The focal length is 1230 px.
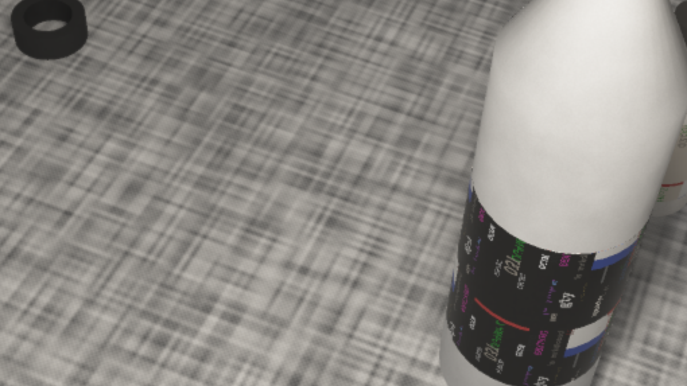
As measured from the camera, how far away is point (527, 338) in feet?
2.00

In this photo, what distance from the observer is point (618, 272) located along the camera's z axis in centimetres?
58.1

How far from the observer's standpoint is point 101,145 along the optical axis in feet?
2.60

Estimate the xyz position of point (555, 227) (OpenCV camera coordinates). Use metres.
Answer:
(0.094, 0.016, 0.544)

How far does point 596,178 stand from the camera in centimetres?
51.5

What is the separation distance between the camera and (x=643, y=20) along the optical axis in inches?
18.90

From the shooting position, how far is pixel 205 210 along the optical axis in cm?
76.3

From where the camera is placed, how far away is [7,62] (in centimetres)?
83.9

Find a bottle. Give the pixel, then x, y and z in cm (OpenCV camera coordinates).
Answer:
[566, 172], at (9.4, -0.8, 51.6)

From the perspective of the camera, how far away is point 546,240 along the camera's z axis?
551mm

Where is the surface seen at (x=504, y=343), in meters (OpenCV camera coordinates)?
(0.081, 0.076, 0.619)

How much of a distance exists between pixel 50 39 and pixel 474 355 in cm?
37.2

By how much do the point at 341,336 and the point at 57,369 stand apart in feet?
0.51
